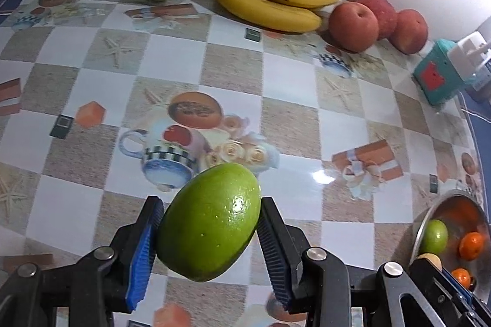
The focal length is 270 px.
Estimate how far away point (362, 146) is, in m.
0.262
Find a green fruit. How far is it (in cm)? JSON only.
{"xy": [207, 225], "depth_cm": 9.1}
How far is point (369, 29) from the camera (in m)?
0.288
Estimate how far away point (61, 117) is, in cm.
24.0
